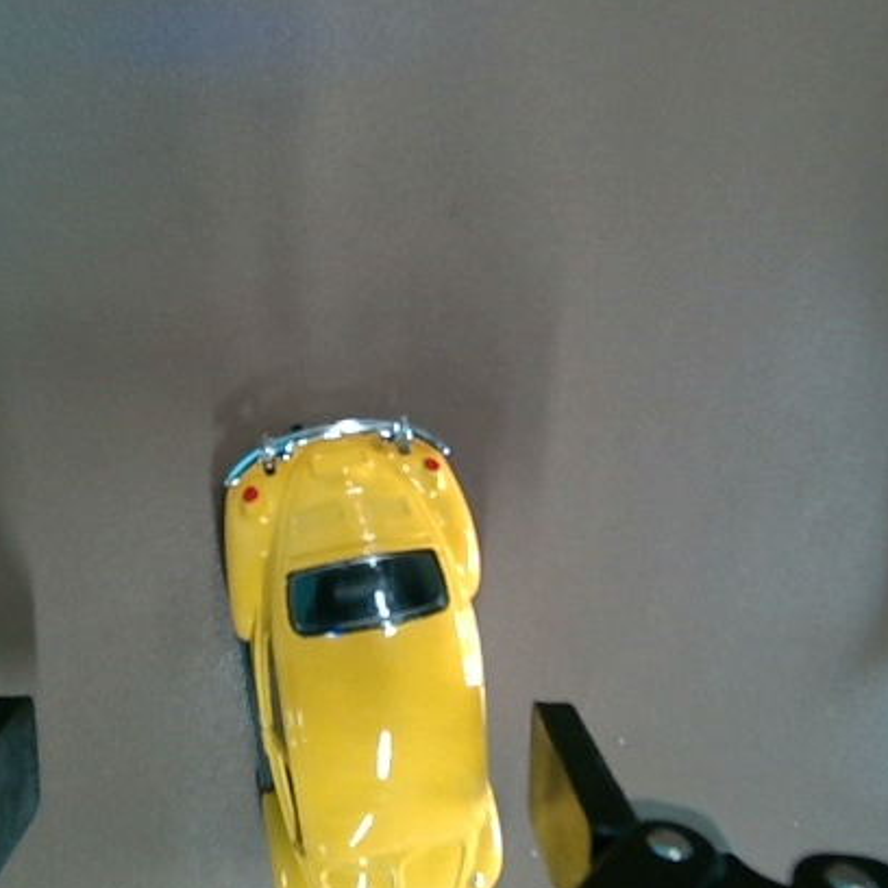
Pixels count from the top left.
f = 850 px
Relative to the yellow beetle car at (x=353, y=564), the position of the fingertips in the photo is lower.
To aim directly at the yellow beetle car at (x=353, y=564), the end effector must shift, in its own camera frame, up.
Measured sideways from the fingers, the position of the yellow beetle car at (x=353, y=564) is 1.2 centimetres right.
